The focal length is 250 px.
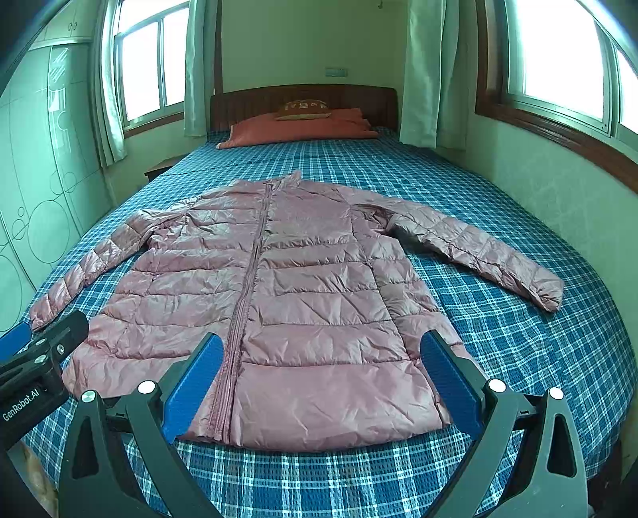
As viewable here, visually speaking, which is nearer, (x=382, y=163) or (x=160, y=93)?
(x=382, y=163)

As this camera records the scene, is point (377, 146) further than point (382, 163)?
Yes

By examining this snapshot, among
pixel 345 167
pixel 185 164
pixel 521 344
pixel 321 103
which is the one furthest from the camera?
pixel 321 103

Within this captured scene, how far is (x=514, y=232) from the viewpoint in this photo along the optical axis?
1.733 ft

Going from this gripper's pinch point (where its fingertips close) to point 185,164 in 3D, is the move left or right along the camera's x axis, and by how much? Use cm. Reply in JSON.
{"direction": "left", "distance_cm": 75.5}

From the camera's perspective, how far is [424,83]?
2.502ft

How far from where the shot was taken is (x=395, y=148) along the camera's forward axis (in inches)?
48.01

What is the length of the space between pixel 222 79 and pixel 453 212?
6.808ft

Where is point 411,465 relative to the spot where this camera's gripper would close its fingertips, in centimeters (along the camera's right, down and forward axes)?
(7.4, 13.3, 2.1)

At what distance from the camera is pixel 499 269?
1.116ft

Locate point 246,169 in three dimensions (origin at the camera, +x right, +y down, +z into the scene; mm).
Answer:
(-306, -389, 891)

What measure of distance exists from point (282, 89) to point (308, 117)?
1.661 feet

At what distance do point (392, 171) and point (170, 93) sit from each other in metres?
2.23

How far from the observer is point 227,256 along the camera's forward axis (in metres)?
0.31

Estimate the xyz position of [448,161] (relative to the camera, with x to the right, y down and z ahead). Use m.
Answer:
(0.646, -0.547, 1.069)

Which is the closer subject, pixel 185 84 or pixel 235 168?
pixel 235 168

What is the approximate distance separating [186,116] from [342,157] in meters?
1.46

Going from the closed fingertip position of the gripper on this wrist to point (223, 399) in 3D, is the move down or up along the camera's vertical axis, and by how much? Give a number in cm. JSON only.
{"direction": "down", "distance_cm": 7.1}

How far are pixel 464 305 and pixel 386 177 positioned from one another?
60.0 cm

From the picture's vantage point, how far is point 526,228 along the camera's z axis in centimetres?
55.4

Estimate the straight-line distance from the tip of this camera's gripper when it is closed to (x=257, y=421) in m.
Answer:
0.10

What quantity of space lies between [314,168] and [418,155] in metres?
0.61

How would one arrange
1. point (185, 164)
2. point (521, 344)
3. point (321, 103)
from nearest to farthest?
point (521, 344), point (185, 164), point (321, 103)

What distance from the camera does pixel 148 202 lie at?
0.71 meters

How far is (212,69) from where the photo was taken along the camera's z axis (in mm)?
1369

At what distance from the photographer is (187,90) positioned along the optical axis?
133.5 centimetres

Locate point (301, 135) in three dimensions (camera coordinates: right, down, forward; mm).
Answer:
(-136, -818, 1364)
